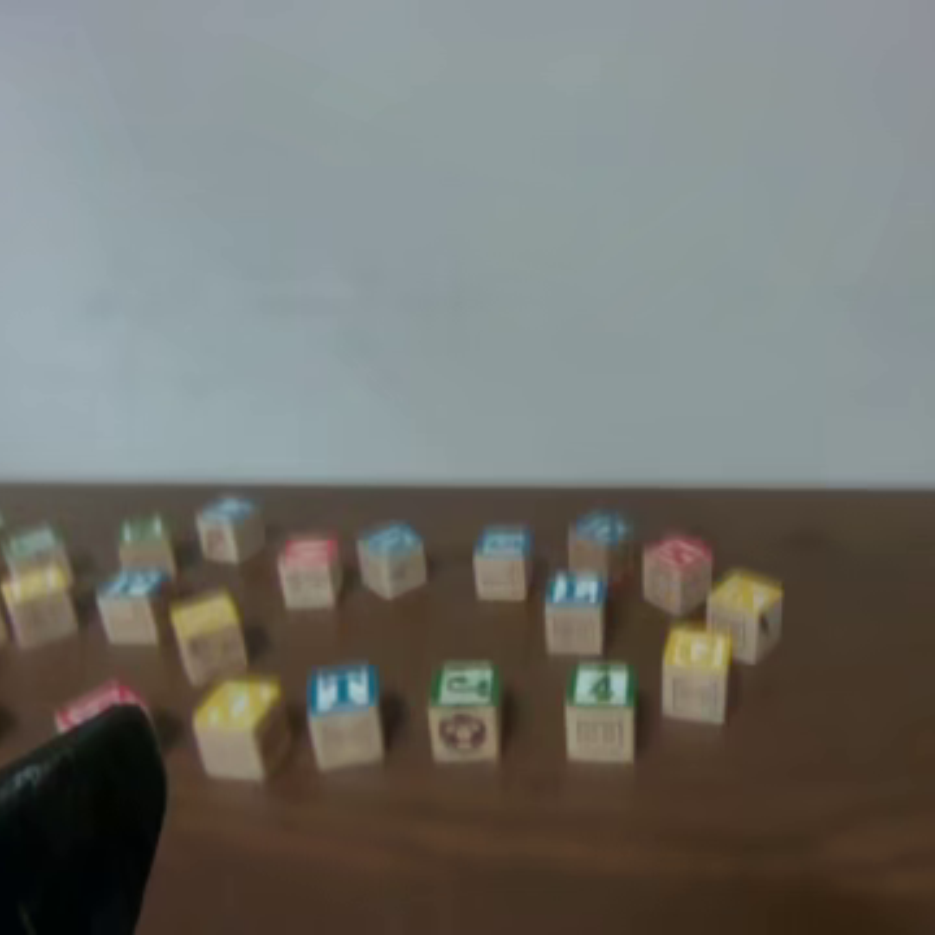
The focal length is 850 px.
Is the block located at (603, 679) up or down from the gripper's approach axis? It's down in the gripper's frame.
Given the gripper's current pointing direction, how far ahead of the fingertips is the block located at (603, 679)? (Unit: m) Roughly 0.24 m ahead of the tips.
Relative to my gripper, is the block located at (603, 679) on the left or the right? Right, judging by the image.
